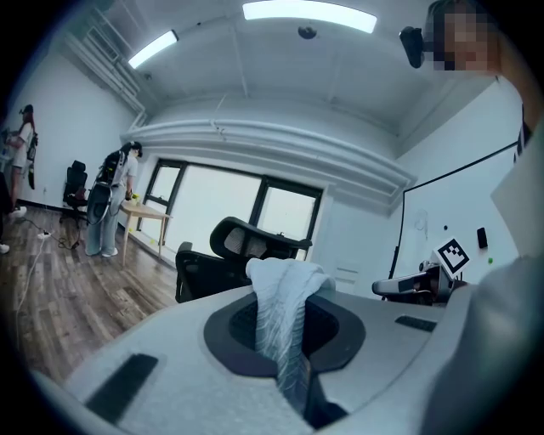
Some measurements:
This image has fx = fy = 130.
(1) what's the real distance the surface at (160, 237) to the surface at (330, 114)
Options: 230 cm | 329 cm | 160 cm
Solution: 329 cm
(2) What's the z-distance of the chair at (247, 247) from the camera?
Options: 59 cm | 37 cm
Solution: 37 cm
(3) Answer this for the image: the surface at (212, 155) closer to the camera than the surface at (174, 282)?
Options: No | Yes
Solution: No
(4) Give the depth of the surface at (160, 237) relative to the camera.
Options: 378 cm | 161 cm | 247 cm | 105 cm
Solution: 161 cm
